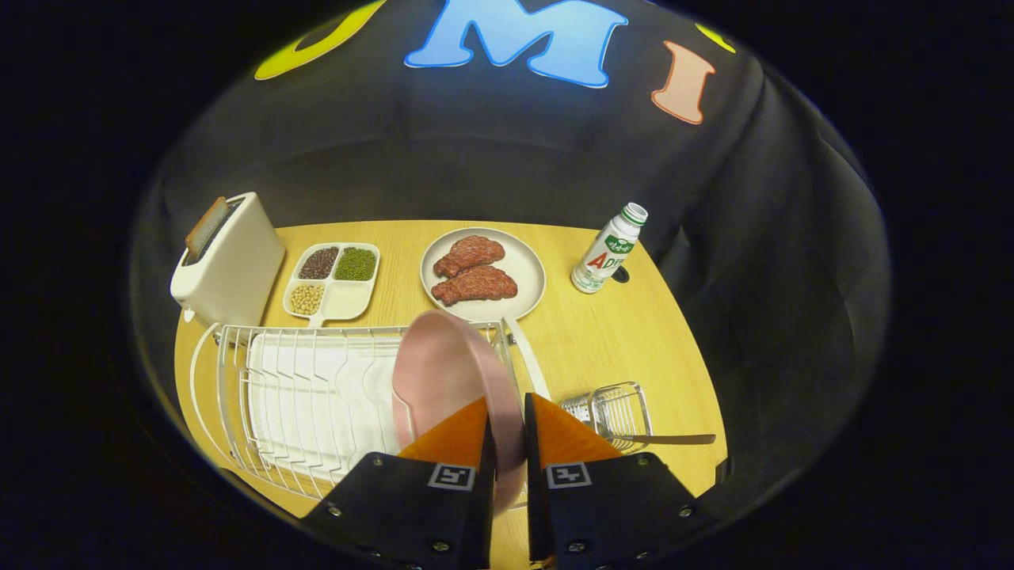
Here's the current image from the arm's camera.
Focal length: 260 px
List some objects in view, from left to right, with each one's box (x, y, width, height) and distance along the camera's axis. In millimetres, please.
1. white divided dish: [283, 242, 97, 86], 317 mm
2. white plate: [420, 227, 126, 95], 453 mm
3. cooked steak: [431, 265, 86, 41], 392 mm
4. cooked steak: [433, 235, 72, 42], 430 mm
5. white bottle: [571, 203, 77, 91], 362 mm

